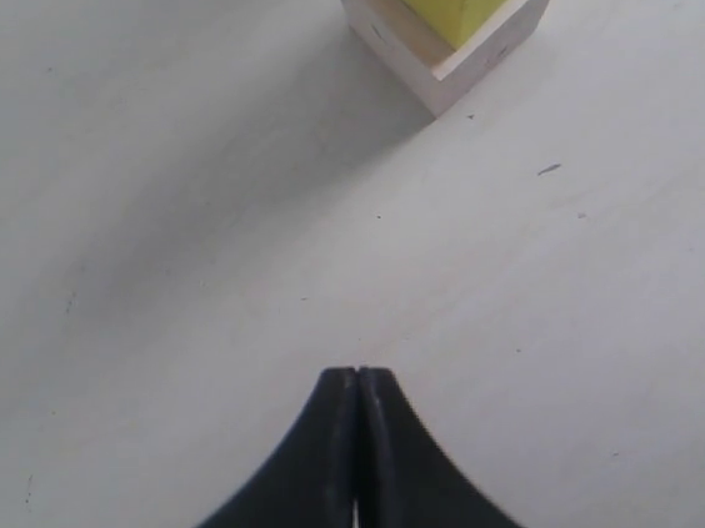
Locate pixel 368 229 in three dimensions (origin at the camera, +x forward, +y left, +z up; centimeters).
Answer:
(37.1, -0.9, 2.1)

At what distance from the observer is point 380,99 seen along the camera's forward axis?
37.0cm

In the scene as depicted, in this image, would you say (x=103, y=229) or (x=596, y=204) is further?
(x=103, y=229)

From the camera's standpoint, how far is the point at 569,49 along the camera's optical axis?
356 mm

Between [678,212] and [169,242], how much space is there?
0.989ft

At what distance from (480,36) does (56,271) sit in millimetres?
293

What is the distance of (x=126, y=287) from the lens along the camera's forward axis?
0.390 metres

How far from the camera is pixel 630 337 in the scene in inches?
13.89

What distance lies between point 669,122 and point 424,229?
0.150 meters

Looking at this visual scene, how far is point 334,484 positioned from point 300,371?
30.3 centimetres

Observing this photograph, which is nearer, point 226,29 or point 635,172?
point 635,172

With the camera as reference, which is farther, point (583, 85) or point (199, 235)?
point (199, 235)

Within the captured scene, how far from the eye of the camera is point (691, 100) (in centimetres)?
34.8

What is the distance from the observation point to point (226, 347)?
0.383 meters

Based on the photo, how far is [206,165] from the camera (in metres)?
0.384

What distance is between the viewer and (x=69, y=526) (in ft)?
1.298

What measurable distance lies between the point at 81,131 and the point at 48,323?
0.124 meters

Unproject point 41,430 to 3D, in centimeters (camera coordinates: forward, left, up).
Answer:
(39.7, 19.7, -10.5)

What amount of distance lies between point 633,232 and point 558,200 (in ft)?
0.148

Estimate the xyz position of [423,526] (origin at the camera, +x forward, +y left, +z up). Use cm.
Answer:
(6.8, -0.8, -2.9)

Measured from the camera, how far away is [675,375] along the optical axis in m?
0.350
